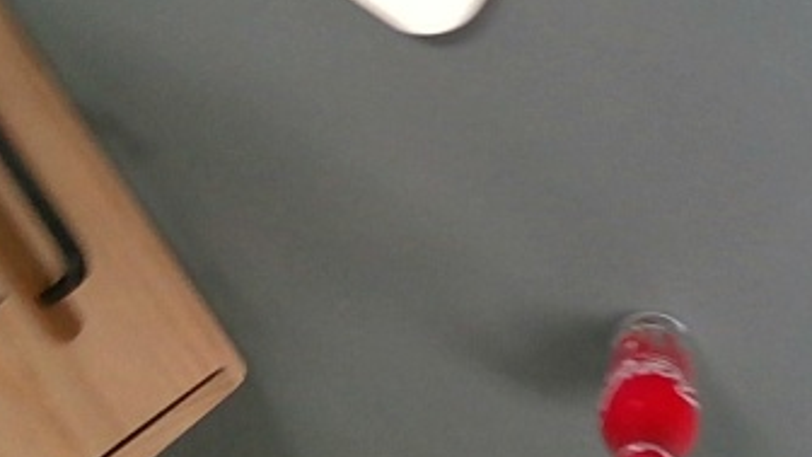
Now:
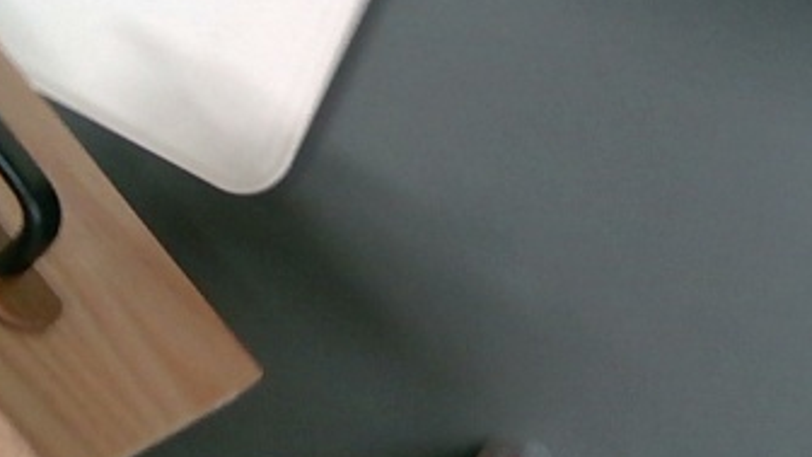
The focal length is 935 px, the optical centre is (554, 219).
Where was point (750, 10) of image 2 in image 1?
out of view
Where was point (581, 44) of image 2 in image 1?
out of view
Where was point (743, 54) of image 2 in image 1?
out of view
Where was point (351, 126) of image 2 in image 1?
out of view
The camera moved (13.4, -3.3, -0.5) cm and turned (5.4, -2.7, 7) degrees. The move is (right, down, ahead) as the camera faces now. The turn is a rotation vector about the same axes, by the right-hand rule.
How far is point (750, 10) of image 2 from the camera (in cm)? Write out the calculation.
Same point in image 1: out of view, so can't triangulate
Estimated depth ≈ 54.9 cm
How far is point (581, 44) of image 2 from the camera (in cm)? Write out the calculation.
Same point in image 1: out of view, so can't triangulate
Estimated depth ≈ 56.3 cm
